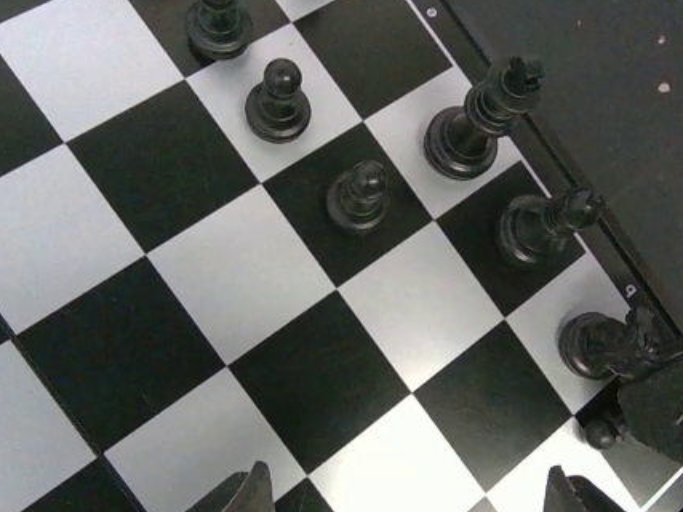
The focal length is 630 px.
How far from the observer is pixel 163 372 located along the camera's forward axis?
0.144 m

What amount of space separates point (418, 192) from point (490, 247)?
24 millimetres

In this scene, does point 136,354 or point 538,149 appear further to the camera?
point 538,149

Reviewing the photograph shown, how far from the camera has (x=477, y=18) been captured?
19.7 centimetres

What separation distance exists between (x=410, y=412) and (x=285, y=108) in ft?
0.255

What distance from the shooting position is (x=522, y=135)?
17.2 centimetres

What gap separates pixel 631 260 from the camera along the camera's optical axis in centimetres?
16.9

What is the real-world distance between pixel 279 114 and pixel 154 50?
3.6cm

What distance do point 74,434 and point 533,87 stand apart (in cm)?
12.1

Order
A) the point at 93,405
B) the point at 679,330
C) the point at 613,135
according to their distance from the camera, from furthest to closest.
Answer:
the point at 613,135
the point at 679,330
the point at 93,405

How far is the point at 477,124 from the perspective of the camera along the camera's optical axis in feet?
0.462

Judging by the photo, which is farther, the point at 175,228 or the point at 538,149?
the point at 538,149

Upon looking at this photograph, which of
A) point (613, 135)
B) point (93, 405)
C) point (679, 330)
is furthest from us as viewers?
point (613, 135)

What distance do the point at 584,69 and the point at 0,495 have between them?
19.7 cm

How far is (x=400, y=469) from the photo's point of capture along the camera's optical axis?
0.148 metres

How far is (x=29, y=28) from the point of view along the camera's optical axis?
0.156 m

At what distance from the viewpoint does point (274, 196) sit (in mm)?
156

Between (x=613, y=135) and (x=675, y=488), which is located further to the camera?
(x=613, y=135)

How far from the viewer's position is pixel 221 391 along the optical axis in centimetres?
14.5

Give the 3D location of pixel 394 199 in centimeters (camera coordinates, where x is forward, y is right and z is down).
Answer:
(16.1, 1.4, -1.4)

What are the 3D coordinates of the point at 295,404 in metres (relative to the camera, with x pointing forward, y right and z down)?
(0.147, -0.011, 0.035)

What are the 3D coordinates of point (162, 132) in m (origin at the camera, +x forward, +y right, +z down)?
(0.155, -0.042, -0.029)

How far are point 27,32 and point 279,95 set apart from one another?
0.206ft
